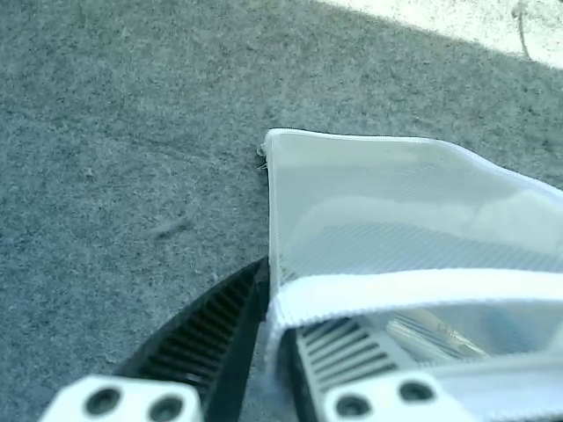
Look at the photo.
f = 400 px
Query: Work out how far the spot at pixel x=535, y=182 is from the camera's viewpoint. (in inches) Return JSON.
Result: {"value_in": 11.2}
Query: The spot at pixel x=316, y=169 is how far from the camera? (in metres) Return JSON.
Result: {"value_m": 0.276}
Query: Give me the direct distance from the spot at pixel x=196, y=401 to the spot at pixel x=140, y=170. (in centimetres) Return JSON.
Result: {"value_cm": 24.7}
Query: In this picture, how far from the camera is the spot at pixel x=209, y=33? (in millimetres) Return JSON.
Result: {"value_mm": 309}
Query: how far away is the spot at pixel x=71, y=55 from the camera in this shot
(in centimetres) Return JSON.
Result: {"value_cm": 30.7}
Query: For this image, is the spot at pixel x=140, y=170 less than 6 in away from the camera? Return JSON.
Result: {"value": false}
